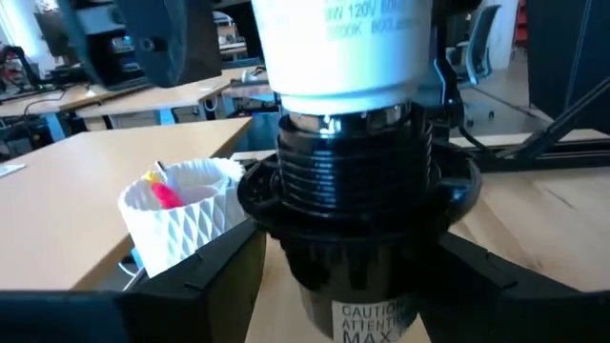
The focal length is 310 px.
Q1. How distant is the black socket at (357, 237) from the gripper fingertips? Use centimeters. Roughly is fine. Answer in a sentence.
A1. From the fingertips, the distance to the black socket at (357, 237) comes to 4 centimetres.

